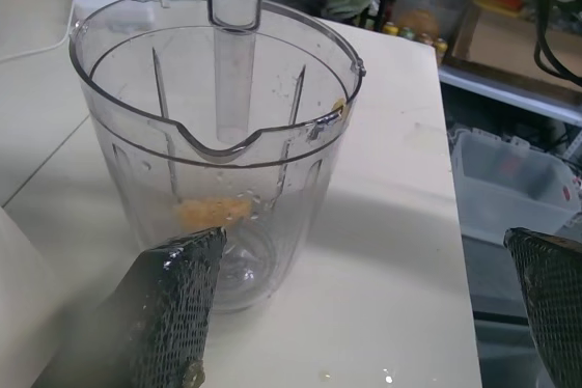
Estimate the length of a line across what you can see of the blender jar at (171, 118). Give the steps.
Physical size ≈ 12.1 cm
Edges: (78, 72), (324, 193)
Apparent size = √((324 − 78)² + (193 − 72)²) = 274 px
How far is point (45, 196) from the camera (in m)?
0.32
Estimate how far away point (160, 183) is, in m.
0.16
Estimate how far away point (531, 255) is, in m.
0.09
